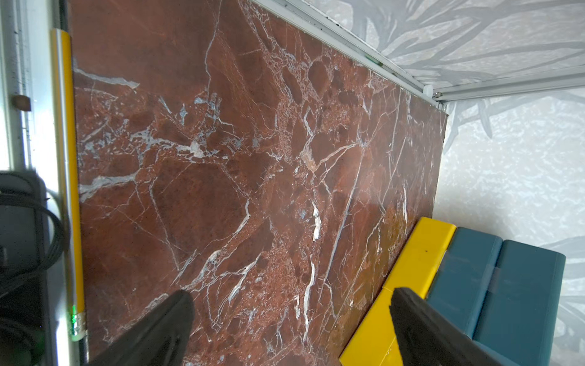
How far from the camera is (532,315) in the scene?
0.317 metres

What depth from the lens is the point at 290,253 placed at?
26.9cm

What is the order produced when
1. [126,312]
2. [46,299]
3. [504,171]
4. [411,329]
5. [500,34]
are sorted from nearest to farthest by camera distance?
[411,329]
[46,299]
[126,312]
[500,34]
[504,171]

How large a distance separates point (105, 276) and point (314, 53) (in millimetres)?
280

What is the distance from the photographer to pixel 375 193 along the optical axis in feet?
1.244

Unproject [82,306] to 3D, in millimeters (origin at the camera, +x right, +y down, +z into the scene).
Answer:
(-148, 81, 146)

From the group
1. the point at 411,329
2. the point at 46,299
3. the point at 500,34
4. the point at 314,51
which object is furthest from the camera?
the point at 500,34

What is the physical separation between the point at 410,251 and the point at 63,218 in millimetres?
543

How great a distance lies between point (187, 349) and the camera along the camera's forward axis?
20.1 cm

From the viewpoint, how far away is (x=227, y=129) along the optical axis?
19.4 centimetres

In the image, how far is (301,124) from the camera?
249mm

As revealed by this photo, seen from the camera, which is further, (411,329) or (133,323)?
(133,323)

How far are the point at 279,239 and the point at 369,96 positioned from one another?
244 mm

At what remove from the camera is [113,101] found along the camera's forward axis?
0.142 meters

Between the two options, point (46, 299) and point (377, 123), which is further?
point (377, 123)

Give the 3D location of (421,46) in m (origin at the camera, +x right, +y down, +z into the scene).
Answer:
(0.236, -0.233, 0.382)

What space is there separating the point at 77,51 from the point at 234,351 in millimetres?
284

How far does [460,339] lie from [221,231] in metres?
0.186

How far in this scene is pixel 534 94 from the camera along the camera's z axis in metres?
0.467

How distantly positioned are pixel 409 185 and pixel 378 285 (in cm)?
21.5

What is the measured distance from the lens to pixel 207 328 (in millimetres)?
211

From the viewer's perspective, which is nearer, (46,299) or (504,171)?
(46,299)

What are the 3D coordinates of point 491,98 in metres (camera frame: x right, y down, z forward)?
(0.494, -0.195, 0.519)
